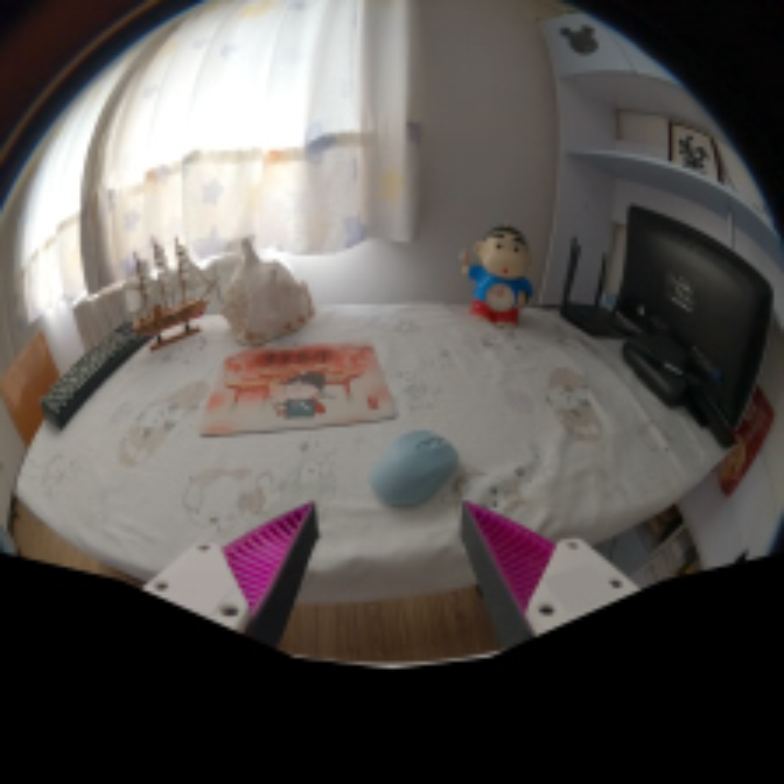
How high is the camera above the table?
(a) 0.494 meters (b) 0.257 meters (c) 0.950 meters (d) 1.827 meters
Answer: (b)
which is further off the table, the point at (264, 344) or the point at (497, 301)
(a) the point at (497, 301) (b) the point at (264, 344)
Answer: (a)
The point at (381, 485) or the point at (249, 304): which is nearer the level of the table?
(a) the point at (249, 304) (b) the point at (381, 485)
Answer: (b)
